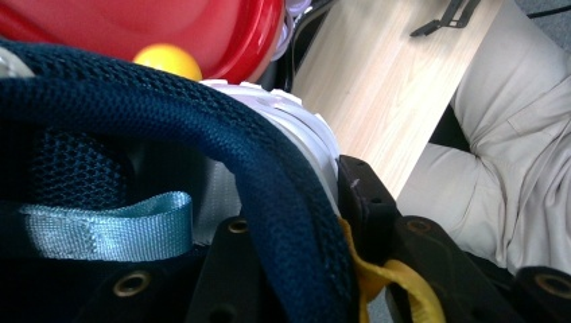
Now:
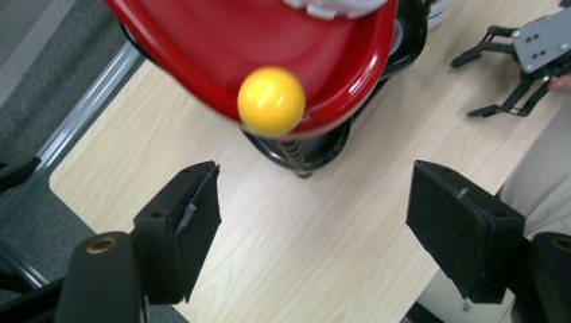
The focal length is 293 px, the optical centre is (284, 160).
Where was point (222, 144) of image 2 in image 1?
hidden
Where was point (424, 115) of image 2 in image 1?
[370, 42]
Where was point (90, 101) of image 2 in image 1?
hidden
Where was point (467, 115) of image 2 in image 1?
[411, 35]
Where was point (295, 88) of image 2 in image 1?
[186, 59]
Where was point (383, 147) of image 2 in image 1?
[334, 83]
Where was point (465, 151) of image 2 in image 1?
[413, 72]
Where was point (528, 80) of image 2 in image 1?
out of view
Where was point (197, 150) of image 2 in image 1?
hidden
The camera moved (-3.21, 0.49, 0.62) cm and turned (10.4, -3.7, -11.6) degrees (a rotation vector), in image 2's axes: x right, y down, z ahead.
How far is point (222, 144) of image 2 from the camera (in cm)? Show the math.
In image 1: hidden, so can't triangulate
Estimated depth: about 49.1 cm
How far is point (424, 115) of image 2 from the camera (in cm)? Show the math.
In image 1: (370, 42)
Lens distortion: small
With the camera's turn undone = (370, 42) rotated by (-10.4, 3.7, 11.6) degrees = (402, 119)
Shift in x = 402 - 424 = -22 px
Pixels from centre = 402 - 284 = 118 px
Depth = (focal length * move right - pixels from centre * move ahead) / shift = (293 * (-3.21) - 118 * 0.62) / (-22) = (-940.53 - 73.16) / (-22) = -1013.69 / (-22) = 46.1 cm
